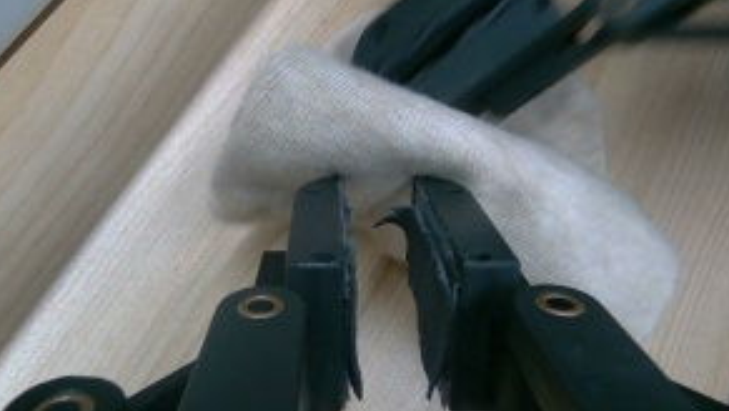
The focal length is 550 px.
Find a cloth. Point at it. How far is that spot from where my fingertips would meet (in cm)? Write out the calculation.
Where the fingertips would meet: at (387, 267), depth ≈ 11.4 cm
Cloth: at (326, 124), depth ≈ 8.5 cm
Ahead = object depth − fingertip depth = 8.5 − 11.4 = -2.9 cm
Right of the fingertips ≈ -1.2 cm
Down from the fingertips ≈ -2.4 cm
Straight-line distance = √(ahead² + right² + down²) = √((-2.9)² + (-1.2)² + (-2.4)²) = 4.0 cm
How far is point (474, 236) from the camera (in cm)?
7.7
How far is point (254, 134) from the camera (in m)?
0.087
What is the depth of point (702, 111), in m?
0.168
